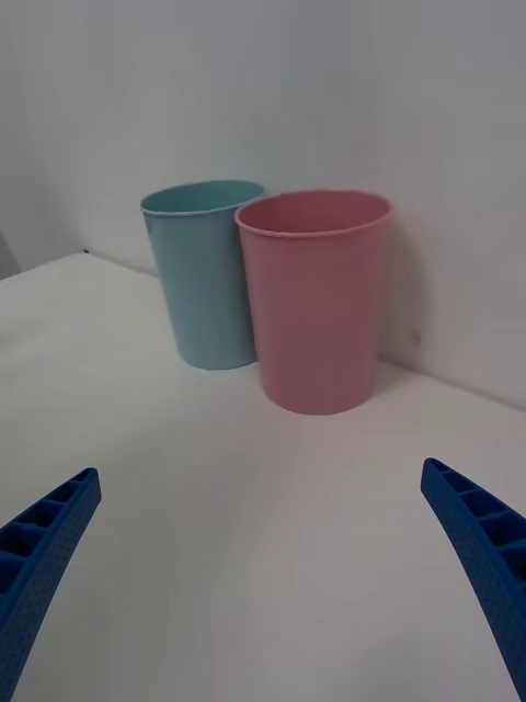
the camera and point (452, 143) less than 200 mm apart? no
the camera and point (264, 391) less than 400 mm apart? no
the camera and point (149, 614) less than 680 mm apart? yes
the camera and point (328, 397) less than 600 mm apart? yes
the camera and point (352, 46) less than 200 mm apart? no
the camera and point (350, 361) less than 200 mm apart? no
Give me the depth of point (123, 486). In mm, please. ~449 mm
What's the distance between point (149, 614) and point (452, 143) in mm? ~503 mm
